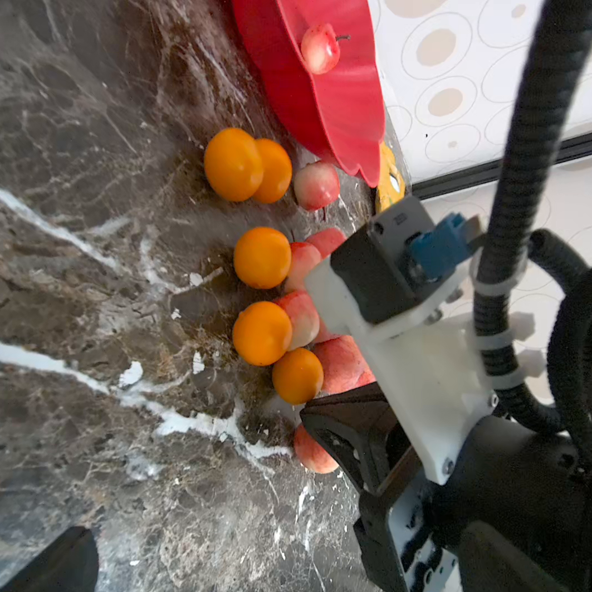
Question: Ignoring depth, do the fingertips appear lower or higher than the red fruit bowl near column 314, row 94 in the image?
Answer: Lower

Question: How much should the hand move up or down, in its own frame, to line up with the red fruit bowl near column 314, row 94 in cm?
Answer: Up by 11 cm

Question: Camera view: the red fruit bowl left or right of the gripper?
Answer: Right

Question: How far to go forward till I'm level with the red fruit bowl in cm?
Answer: Approximately 19 cm

